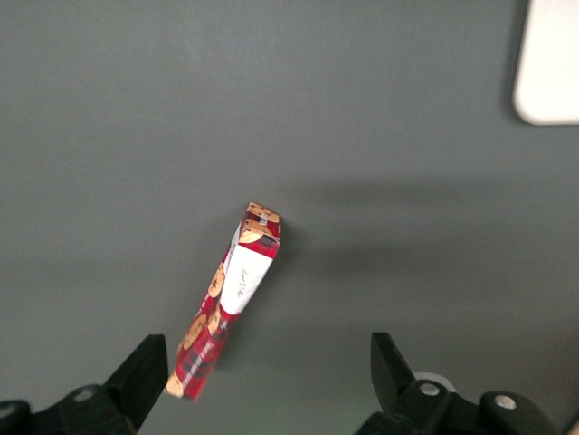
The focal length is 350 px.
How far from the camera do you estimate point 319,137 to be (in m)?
0.40

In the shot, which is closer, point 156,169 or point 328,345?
point 156,169

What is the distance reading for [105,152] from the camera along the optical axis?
0.41 metres

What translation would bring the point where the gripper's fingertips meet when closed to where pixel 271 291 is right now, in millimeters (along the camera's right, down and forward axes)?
(-15, 39, 301)

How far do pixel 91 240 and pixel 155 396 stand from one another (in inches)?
14.65

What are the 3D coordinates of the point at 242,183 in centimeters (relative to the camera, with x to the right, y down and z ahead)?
(-5.9, -4.6, 41.9)

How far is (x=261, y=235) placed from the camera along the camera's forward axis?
35.7 cm

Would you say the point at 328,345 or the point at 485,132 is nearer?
the point at 485,132

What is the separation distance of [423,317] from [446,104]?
0.27 metres

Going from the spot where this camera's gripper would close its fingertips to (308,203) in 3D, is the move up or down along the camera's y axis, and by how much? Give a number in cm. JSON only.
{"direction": "up", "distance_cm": 7.5}

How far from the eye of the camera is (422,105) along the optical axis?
388 millimetres

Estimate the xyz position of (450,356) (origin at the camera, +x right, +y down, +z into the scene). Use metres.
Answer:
(0.224, 0.190, 0.495)

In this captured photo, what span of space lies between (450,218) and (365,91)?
185mm

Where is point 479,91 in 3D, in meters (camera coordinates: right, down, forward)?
(0.206, -0.143, 0.382)

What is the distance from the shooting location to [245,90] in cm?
38.4

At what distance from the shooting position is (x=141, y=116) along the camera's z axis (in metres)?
0.39

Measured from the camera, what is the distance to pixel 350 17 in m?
0.36

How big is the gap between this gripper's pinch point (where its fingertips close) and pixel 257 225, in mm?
213

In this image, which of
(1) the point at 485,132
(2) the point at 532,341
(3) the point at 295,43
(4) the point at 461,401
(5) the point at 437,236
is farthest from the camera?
(2) the point at 532,341

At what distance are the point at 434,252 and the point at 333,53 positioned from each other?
0.27m

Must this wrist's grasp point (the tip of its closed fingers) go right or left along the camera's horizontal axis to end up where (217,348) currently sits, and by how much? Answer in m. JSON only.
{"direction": "left", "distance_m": 0.071}

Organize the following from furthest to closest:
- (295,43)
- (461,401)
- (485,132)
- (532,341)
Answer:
(532,341) > (485,132) > (295,43) > (461,401)

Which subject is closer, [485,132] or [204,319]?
[485,132]

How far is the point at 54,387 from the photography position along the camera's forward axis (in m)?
0.52

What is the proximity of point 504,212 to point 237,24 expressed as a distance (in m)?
0.38

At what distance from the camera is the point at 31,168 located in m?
0.41

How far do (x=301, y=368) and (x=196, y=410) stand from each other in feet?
0.59
